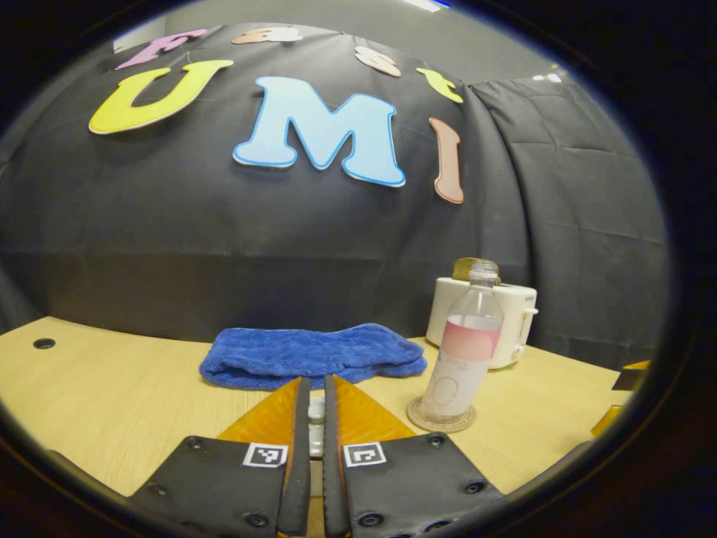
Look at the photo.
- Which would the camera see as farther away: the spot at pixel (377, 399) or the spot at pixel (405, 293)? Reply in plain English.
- Checking the spot at pixel (377, 399) against the spot at pixel (405, 293), the farther from the camera turns out to be the spot at pixel (405, 293).
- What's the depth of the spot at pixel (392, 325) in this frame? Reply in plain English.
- From where the picture was taken, the spot at pixel (392, 325) is about 0.561 meters away.
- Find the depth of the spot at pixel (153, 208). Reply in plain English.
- The spot at pixel (153, 208) appears at a camera distance of 0.308 meters.
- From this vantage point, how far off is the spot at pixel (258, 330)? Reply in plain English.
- The picture puts the spot at pixel (258, 330) at a depth of 0.411 meters.
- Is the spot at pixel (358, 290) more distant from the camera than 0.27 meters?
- Yep
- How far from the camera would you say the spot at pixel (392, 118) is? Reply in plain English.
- Relative to the camera, the spot at pixel (392, 118) sits at a depth of 0.529 meters.
